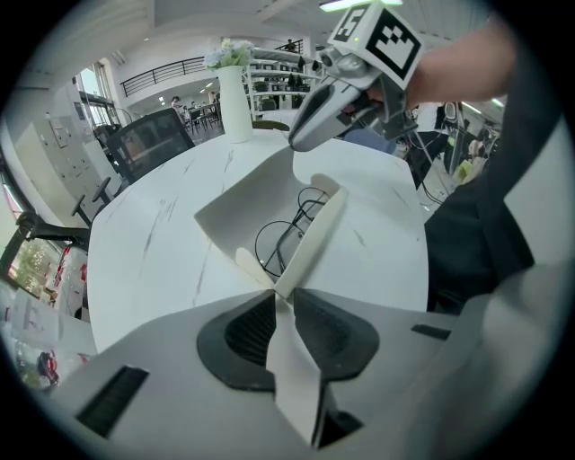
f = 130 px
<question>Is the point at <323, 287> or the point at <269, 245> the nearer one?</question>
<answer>The point at <323, 287></answer>
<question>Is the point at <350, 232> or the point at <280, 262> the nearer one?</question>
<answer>The point at <280, 262></answer>
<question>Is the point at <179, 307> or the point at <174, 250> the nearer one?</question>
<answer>The point at <179, 307></answer>
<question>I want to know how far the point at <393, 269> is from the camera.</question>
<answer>Roughly 4.7 in</answer>
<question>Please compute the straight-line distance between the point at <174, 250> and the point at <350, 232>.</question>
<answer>Roughly 8.7 in</answer>
